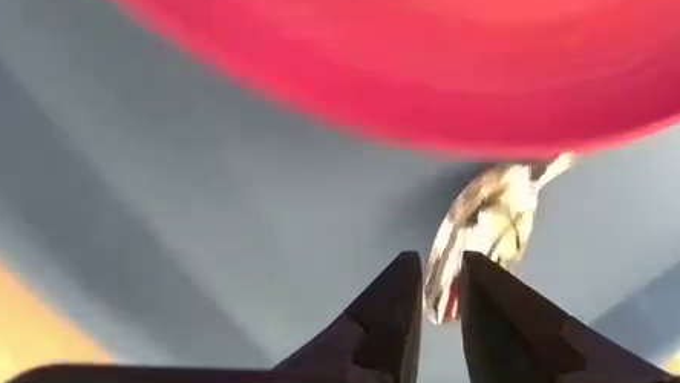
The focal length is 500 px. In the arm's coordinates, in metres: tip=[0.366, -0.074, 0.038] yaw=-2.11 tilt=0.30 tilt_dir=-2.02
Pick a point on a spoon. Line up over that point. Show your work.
Spoon: pixel (487, 216)
Spot straight below the gripper: (385, 208)
Error right in the picture ≈ 0.028 m
Error up in the picture ≈ -0.003 m
Picture right, in the arm's axes = (cos(yaw), sin(yaw)) = (cos(-2.11), sin(-2.11)) = (-0.513, -0.858)
Picture up, in the arm's axes = (-sin(yaw), cos(yaw)) = (0.858, -0.513)
Move = error right * picture right + error up * picture up = 0.028 * (-0.513, -0.858) + (-0.003) * (0.858, -0.513) = (-0.017, -0.022) m
New position = tip + move = (0.366, -0.074) + (-0.017, -0.022) = (0.349, -0.096) m
Distance to move = sqrt((-0.017)^2 + (-0.022)^2) = 0.028 m
Lined up already (within 0.02 m)? 0.028 >= 0.02, so no
